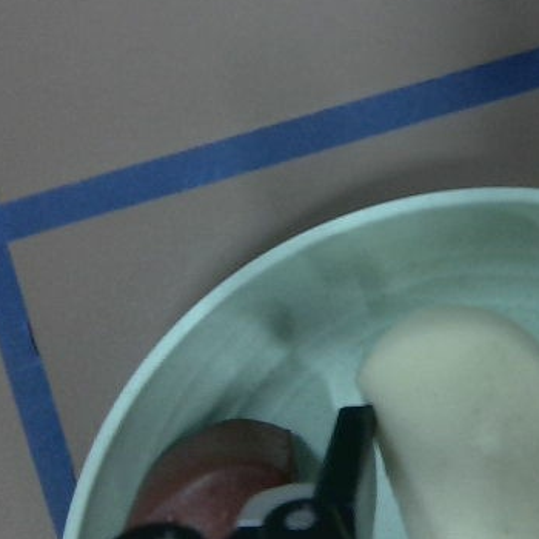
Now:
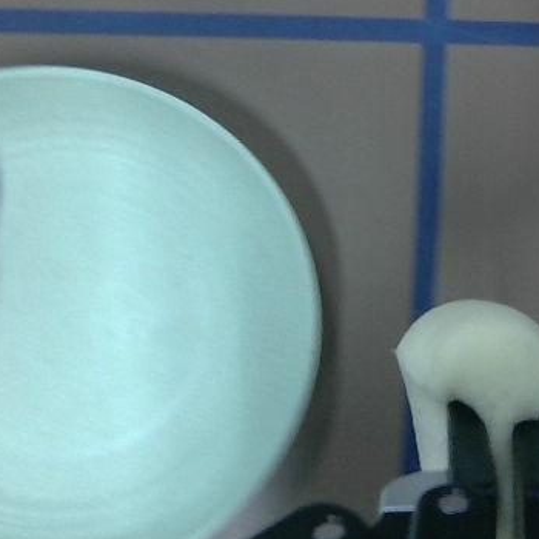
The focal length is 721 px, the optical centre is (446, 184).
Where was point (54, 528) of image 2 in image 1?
out of view
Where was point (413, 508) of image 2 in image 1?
on the gripper
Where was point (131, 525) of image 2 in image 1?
out of view
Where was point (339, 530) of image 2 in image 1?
on the gripper
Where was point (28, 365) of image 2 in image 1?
out of view
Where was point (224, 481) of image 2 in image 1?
out of view
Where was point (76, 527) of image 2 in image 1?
out of view
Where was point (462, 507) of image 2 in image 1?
on the gripper
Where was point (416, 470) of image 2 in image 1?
out of view
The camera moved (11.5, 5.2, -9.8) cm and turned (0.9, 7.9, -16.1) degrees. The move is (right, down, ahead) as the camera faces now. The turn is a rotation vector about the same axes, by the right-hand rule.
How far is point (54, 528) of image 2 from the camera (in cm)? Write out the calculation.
In image 1: out of view, so can't triangulate
Estimated depth ≈ 29.8 cm
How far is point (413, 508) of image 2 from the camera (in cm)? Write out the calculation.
In image 1: it moves with the camera, so can't triangulate
Estimated depth ≈ 11.5 cm
